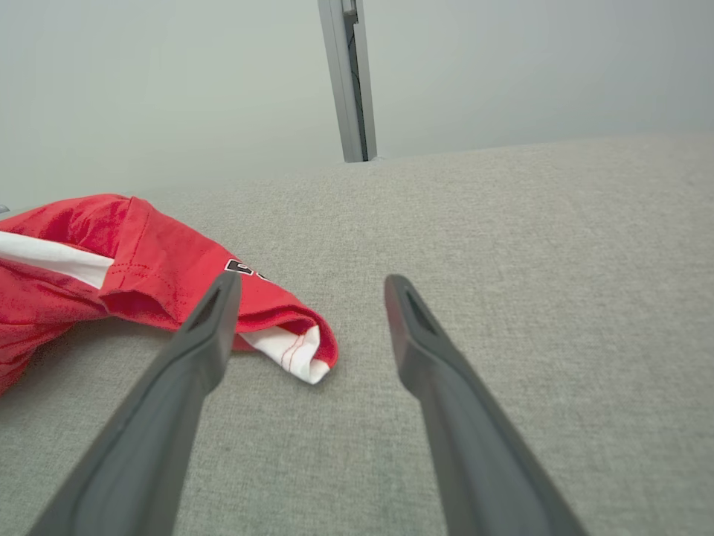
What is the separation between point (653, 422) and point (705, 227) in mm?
156

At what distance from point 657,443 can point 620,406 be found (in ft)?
0.055

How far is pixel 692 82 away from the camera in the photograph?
1.864 ft

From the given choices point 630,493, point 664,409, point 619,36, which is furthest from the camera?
point 619,36

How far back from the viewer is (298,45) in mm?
587

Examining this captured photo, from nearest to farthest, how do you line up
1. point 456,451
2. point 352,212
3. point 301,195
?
point 456,451 → point 352,212 → point 301,195

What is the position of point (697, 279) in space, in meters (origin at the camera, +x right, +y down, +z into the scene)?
(0.180, 0.006, 0.205)

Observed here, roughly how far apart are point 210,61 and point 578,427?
71.6 cm

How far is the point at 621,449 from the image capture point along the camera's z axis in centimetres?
14.6

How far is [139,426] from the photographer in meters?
0.058

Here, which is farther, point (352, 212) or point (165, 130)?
point (165, 130)

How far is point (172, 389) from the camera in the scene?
0.219ft

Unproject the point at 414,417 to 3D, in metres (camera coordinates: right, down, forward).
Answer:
(0.025, 0.065, 0.163)

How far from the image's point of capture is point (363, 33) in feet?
1.888

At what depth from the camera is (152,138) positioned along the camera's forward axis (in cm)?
70.9

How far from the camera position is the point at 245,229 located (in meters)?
0.302

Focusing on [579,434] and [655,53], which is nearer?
[579,434]

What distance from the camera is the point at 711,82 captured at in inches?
22.21

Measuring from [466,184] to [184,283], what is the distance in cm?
23.8

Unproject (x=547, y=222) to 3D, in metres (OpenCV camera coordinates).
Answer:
(0.127, -0.031, 0.258)

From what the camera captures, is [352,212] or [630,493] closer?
[630,493]

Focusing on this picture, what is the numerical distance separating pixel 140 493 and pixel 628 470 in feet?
0.538

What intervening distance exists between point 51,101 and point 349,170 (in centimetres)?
73.1
